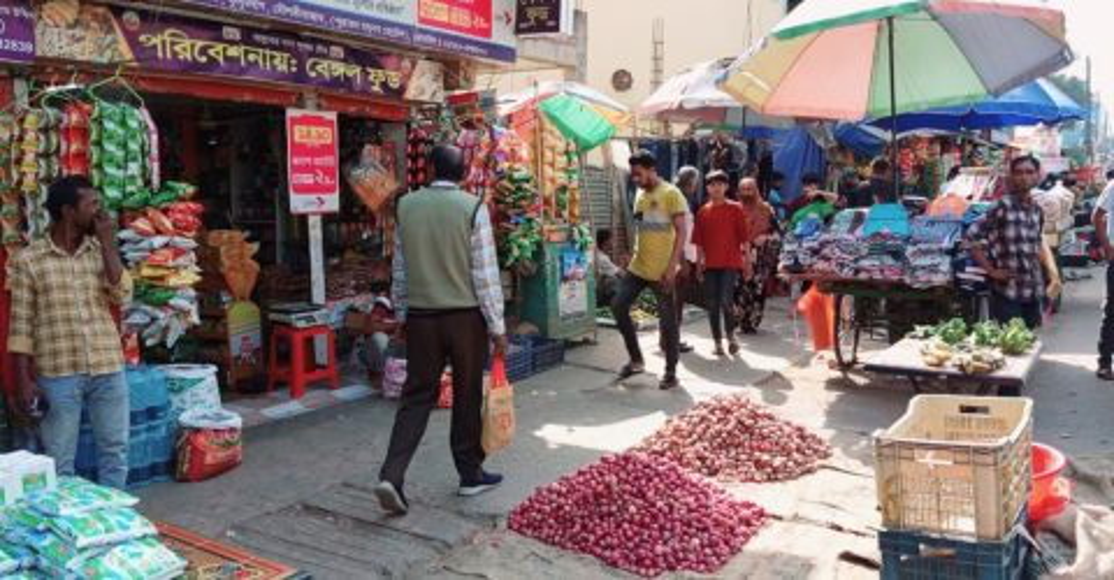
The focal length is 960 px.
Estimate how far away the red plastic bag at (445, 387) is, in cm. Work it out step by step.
Edges: (448, 370), (443, 409)
True size ≈ 30.5 cm
Apparent size = √((448 − 443)² + (409 − 370)²) = 39 px
Distance from the camera = focal length × true size ÷ apparent size = 960 × 30.5 ÷ 39 = 750.8 cm
